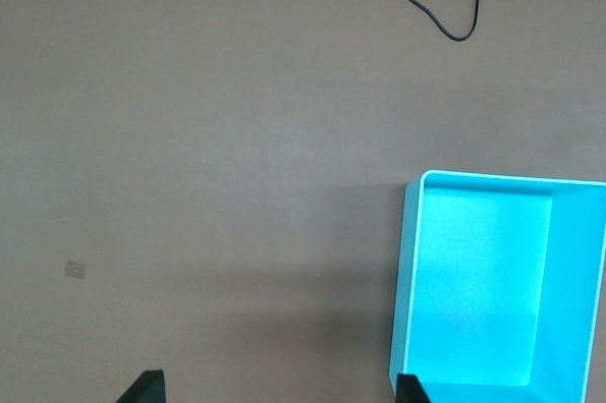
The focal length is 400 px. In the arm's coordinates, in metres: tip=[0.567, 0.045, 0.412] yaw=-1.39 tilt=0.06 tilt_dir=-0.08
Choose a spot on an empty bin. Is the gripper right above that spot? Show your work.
Empty bin: at (405, 279)
Going straight down, the gripper lands at: (295, 263)
Gap right in the image: about 0.148 m
Gap up in the image: about -0.017 m
Image right, in the arm's axes = (cos(yaw), sin(yaw)) = (cos(-1.39), sin(-1.39)) = (0.180, -0.984)
Image up, in the arm's axes = (-sin(yaw), cos(yaw)) = (0.984, 0.180)
Move = gap right * image right + gap up * image up = 0.148 * (0.180, -0.984) + (-0.017) * (0.984, 0.180) = (0.010, -0.149) m
Target = tip + move = (0.567, 0.045) + (0.010, -0.149) = (0.577, -0.104) m
Distance to move = sqrt(0.010^2 + (-0.149)^2) = 0.149 m
Lined up (within 0.02 m)? 0.149 >= 0.02, so no
